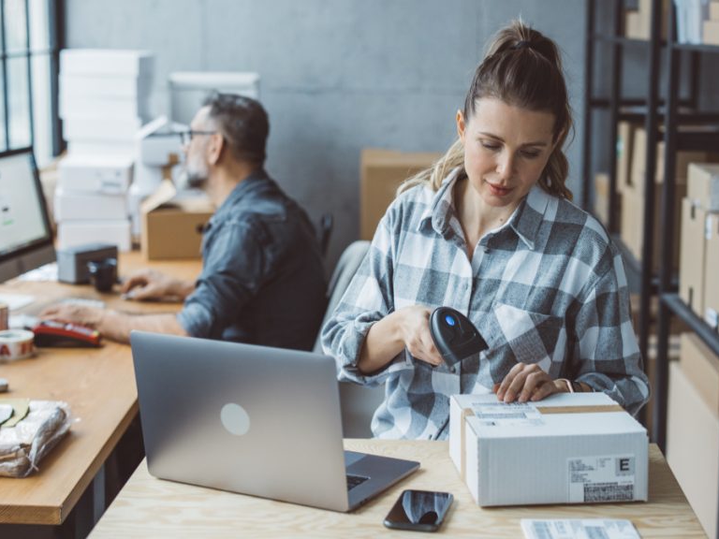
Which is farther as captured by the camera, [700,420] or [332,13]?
[332,13]

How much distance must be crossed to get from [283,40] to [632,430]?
12.6ft

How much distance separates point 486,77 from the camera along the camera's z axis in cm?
204

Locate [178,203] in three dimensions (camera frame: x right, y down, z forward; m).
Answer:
(-0.68, -0.25, 4.25)

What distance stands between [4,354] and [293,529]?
1459mm

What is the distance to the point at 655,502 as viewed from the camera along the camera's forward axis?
175 centimetres

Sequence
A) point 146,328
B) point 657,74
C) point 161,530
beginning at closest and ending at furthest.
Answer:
point 161,530 < point 146,328 < point 657,74

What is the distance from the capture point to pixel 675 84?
11.6 ft

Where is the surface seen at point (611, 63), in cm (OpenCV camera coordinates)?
(111, -90, 495)

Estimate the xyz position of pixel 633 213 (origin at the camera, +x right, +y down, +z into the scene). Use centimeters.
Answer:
(108, -22, 445)

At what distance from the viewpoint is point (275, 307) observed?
10.6 ft

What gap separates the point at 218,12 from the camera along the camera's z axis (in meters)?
5.20

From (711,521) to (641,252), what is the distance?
1081mm

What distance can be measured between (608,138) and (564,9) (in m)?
0.64

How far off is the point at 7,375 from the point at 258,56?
2.84 m

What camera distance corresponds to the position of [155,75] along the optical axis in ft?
17.3

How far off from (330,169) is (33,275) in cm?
180

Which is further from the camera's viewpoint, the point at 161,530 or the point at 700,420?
the point at 700,420

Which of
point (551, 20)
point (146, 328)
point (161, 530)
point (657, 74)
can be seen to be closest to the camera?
point (161, 530)

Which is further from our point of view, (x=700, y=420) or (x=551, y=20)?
(x=551, y=20)

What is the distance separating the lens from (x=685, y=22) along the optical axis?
3.56m

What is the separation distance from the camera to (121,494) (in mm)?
1778

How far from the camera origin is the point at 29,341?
289 centimetres
